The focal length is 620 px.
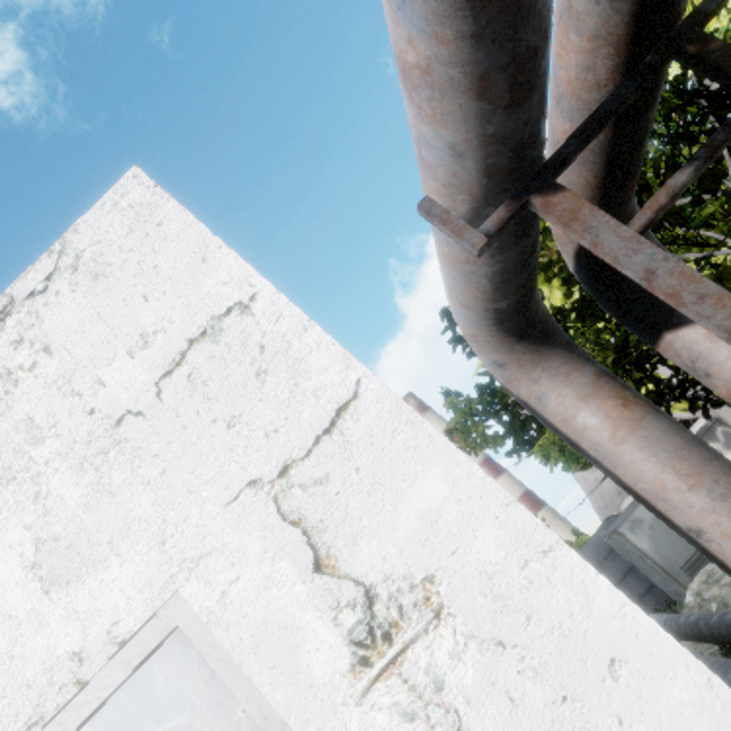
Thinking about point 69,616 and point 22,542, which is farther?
point 22,542

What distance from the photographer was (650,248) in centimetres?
266

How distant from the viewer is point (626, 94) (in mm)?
2983

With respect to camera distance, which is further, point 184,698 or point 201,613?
point 184,698

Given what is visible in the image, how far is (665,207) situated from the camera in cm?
274

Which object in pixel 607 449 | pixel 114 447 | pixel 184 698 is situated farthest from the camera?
pixel 184 698

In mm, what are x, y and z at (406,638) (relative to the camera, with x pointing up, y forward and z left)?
(-1578, 3395, -237)

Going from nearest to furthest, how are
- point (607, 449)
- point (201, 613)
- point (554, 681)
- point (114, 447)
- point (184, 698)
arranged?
point (554, 681) → point (201, 613) → point (607, 449) → point (114, 447) → point (184, 698)

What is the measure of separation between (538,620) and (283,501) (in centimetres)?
170

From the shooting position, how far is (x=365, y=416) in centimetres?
399

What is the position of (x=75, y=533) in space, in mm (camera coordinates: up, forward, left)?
(-1144, 4144, 1935)

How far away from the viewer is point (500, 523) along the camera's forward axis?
3531 millimetres

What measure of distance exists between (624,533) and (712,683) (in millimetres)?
18640

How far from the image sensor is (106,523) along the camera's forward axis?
4120 mm

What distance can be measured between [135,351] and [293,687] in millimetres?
2573

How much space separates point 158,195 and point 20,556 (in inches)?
111

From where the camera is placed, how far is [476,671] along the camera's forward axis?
3.24 meters

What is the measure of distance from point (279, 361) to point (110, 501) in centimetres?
147

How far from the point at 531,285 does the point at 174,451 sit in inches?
100

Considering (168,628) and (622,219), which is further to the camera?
(622,219)

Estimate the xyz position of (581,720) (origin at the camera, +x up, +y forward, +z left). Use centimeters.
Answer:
(-188, 303, -115)

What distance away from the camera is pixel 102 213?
517 centimetres

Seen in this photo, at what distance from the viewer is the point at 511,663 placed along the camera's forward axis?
3.21 metres
